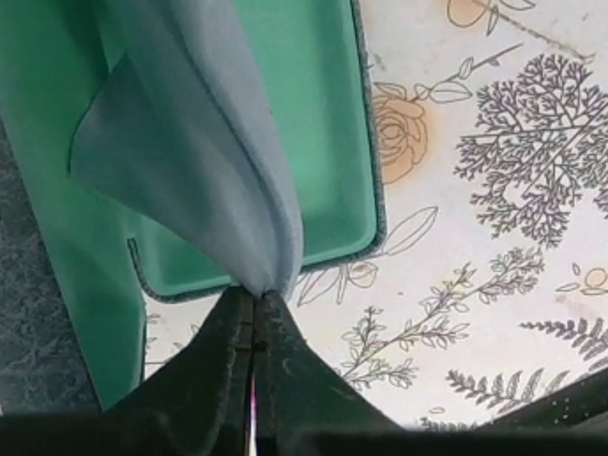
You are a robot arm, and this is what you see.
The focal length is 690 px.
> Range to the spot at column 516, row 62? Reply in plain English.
The distance from the camera to the spot at column 516, row 62 is 19.2 centimetres.
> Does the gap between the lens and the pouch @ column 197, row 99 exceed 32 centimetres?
No
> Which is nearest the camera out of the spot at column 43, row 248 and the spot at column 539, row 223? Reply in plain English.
Comparing the spot at column 43, row 248 and the spot at column 539, row 223, the smaller distance from the camera belongs to the spot at column 43, row 248.
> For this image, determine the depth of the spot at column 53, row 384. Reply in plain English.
The camera sees the spot at column 53, row 384 at a depth of 10.8 centimetres.
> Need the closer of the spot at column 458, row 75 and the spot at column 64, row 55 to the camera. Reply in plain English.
In the depth comparison of the spot at column 458, row 75 and the spot at column 64, row 55, the closer one is the spot at column 64, row 55.
